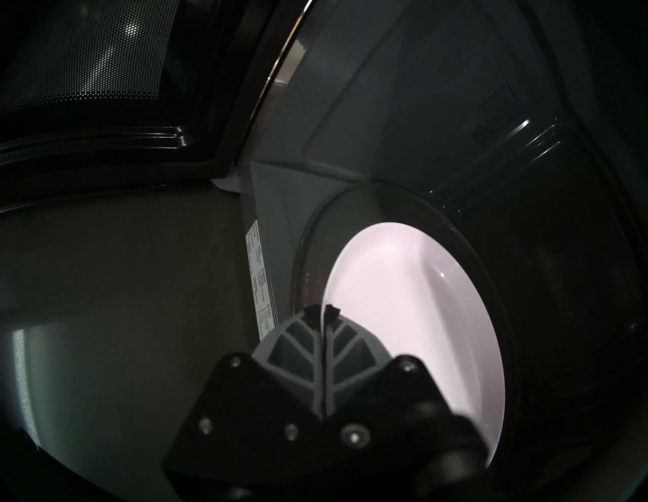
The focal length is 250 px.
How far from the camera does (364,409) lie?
57mm

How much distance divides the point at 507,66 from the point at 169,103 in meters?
0.27

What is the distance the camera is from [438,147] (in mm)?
264

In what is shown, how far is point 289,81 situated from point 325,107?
3.6 cm

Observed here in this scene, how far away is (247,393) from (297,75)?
18.0cm

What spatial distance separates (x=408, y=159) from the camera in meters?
0.27

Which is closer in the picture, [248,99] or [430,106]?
[248,99]

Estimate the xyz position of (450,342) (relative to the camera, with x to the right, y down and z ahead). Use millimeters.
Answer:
(110, 82, 196)

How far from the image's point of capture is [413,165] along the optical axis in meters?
0.28

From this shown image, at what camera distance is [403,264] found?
0.21 metres

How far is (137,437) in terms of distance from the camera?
11.8 centimetres

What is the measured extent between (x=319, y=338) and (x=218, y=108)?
0.17m

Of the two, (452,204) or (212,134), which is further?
(452,204)

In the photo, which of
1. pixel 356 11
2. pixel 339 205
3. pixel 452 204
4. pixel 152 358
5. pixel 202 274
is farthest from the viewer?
pixel 452 204

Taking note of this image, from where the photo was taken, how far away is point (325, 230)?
192 millimetres

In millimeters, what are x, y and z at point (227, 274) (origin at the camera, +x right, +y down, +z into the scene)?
(-78, 24, 200)

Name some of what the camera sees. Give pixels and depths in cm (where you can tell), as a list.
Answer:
- glass turntable (491, 267)
- plate (414, 315): 19.5 cm

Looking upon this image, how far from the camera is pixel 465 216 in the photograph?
0.36m
